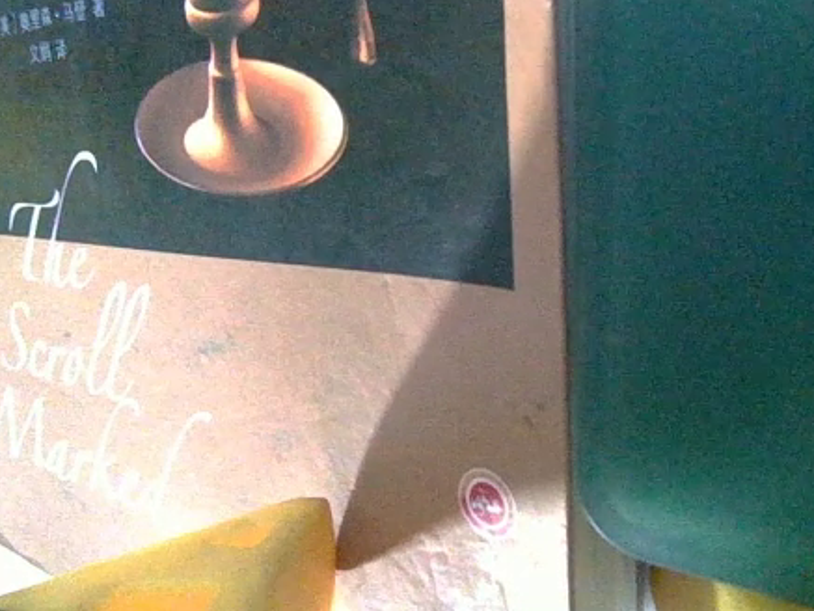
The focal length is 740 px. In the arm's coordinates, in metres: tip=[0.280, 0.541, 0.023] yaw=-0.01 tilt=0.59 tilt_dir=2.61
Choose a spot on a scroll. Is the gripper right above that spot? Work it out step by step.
Scroll: pixel (241, 176)
Spot straight below the gripper: (504, 534)
Error right in the picture: about -0.027 m
Error up in the picture: about 0.046 m
Picture right, in the arm's axes = (cos(yaw), sin(yaw)) = (cos(-0.01), sin(-0.01)) = (1.000, -0.010)
Picture up, in the arm's axes = (-sin(yaw), cos(yaw)) = (0.010, 1.000)
Move = error right * picture right + error up * picture up = -0.027 * (1.000, -0.010) + 0.046 * (0.010, 1.000) = (-0.027, 0.046) m
Goal = tip + move = (0.280, 0.541) + (-0.027, 0.046) = (0.253, 0.587) m
Length of the move = sqrt((-0.027)^2 + 0.046^2) = 0.053 m
Lined up (within 0.02 m)? 0.053 >= 0.02, so no
